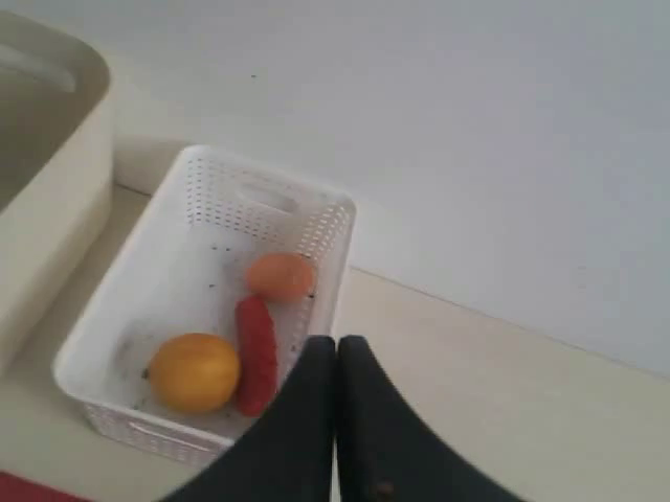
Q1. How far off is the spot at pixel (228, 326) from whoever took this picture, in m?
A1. 0.412 m

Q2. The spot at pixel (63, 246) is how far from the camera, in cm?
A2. 36.5 cm

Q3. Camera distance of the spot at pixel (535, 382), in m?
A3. 0.463 m

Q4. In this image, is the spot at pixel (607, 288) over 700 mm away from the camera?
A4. no

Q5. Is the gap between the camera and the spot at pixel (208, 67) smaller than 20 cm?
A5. no

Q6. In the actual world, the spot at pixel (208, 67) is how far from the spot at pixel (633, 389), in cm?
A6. 47.2 cm

